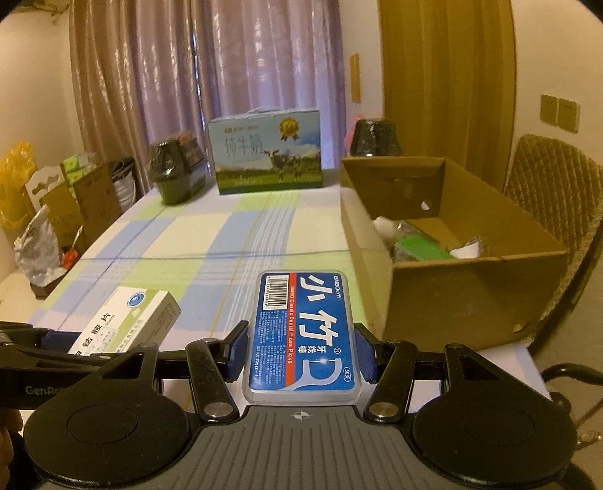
### which direction does the brown cardboard box seen at 484,302 need to be dragged to reach the blue label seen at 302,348, right or left?
left

### In terms of width, is the blue label smaller than 80 mm?
yes

### quick depth q: does the brown cardboard box seen at 484,302 need to go farther from the cam or closer to the cam to get to the blue label?
closer

